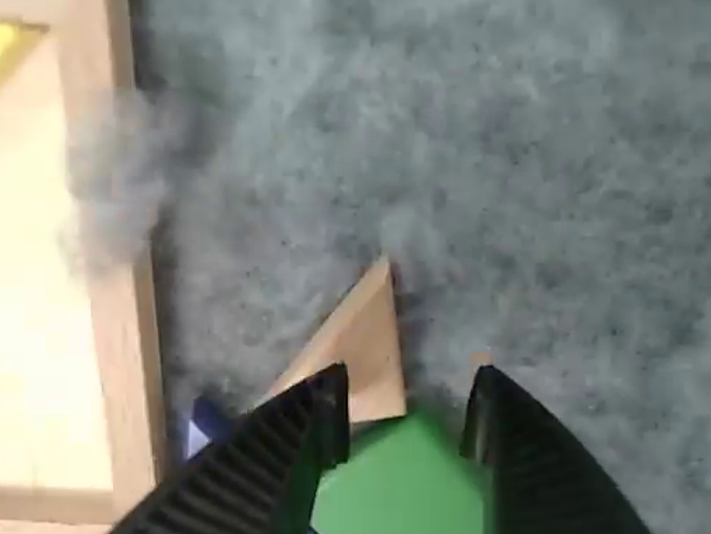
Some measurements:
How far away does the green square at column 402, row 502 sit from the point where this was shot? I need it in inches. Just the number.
5.4
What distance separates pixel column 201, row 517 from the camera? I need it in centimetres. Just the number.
8.6
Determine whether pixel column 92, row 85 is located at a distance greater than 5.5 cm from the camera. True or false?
True.
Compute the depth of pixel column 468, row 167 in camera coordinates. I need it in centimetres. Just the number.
11.9
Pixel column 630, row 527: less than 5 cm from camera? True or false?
False.
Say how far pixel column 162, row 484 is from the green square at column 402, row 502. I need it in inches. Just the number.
2.4
